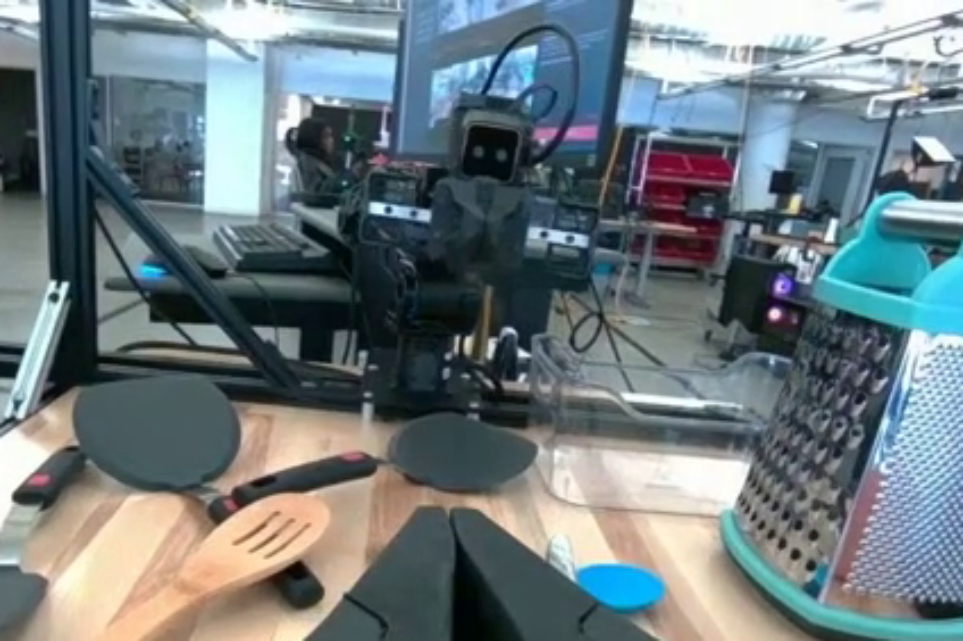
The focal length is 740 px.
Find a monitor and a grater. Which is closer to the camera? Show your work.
Monitor: at (457, 32), depth ≈ 122.4 cm
Grater: at (857, 521), depth ≈ 42.0 cm
Compare the depths: 42.0 < 122.4
Answer: grater
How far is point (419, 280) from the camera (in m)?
0.70
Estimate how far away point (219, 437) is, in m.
0.60
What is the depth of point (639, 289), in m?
4.94
